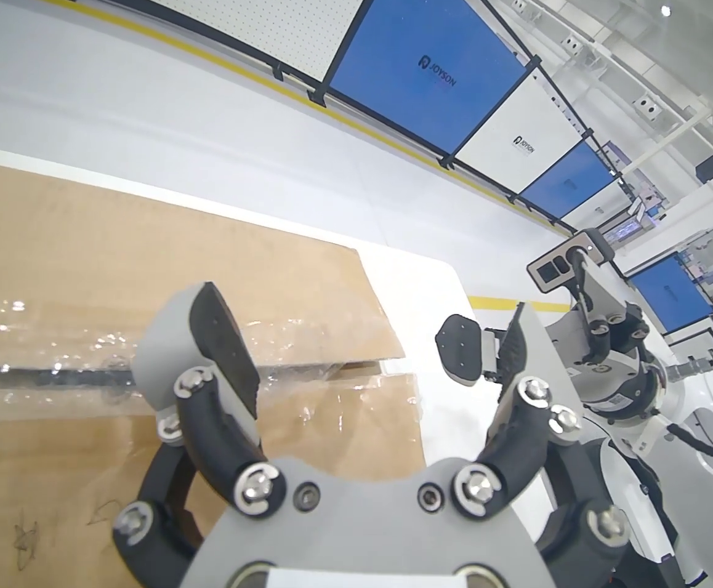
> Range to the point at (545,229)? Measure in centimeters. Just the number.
393
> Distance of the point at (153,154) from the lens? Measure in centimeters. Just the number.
117
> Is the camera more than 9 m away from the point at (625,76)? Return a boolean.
false
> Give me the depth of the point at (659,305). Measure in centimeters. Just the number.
415
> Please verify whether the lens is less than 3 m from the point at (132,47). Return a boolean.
true
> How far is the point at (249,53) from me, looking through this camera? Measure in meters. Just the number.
1.82
